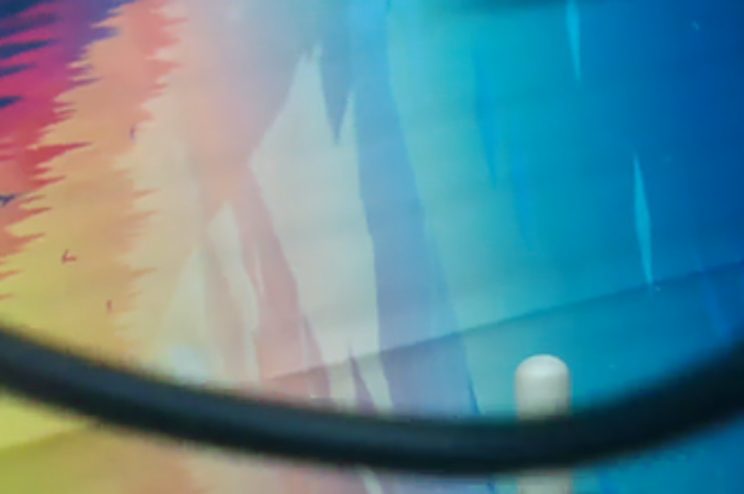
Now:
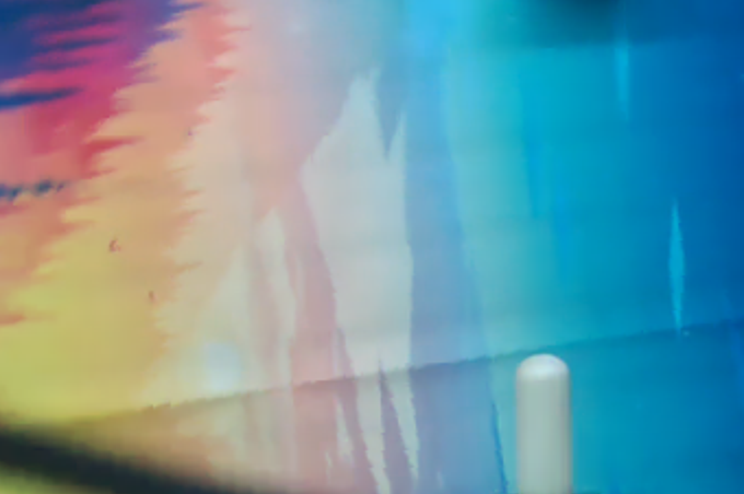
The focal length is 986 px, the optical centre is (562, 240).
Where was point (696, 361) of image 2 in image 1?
[673, 321]
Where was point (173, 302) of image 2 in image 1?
[134, 306]
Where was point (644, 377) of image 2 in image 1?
[621, 341]
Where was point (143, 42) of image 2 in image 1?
[80, 42]
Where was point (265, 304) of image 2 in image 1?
[229, 300]
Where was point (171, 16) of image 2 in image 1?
[108, 12]
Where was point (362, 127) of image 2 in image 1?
[311, 111]
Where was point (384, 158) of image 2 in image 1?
[336, 141]
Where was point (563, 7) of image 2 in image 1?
out of view
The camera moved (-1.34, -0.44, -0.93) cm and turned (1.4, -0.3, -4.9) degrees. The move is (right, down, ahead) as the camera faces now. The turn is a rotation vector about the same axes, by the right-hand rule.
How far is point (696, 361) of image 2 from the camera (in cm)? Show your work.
In image 1: (673, 321)
Lens distortion: small
Corrected for the turn = (673, 321) rotated by (-1.4, 0.3, 4.9) degrees = (670, 355)
Shift in x = 670 - 696 = -26 px
Pixels from centre = 670 - 562 = 108 px
Depth = (focal length · move right - pixels from centre · move ahead) / shift = (986 · (-1.34) - 108 · (-0.93)) / (-26) = (-1321.24 - (-100.44)) / (-26) = -1220.8 / (-26) = 47.0 cm
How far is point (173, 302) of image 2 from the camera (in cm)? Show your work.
In image 1: (134, 306)
Lens distortion: small
Corrected for the turn = (134, 306) rotated by (-1.4, 0.3, 4.9) degrees = (134, 293)
Shift in x = 134 - 173 = -39 px
Pixels from centre = 134 - 562 = -428 px
Depth = (focal length · move right - pixels from centre · move ahead) / shift = (986 · (-1.34) - (-428) · (-0.93)) / (-39) = (-1321.24 - 398.04) / (-39) = -1719.28 / (-39) = 44.1 cm
